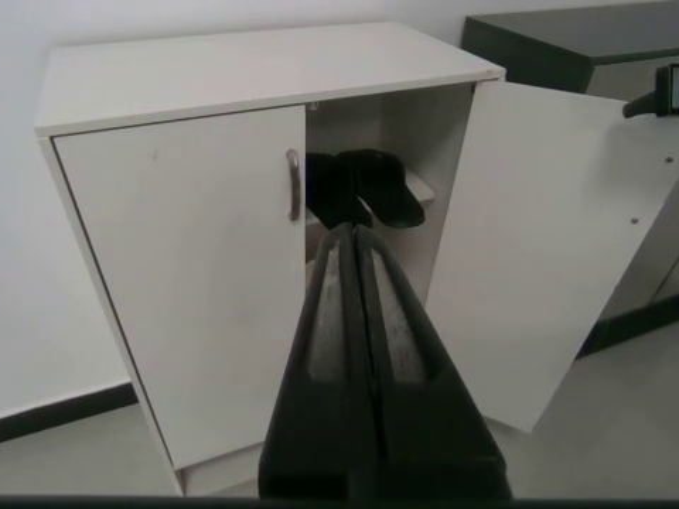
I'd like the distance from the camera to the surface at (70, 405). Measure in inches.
37.4
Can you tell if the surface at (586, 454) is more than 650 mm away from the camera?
yes
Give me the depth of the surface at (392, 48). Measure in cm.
61.7
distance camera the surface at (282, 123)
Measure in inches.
20.4
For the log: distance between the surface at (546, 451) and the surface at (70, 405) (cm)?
110.6
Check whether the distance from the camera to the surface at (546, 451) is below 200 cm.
yes
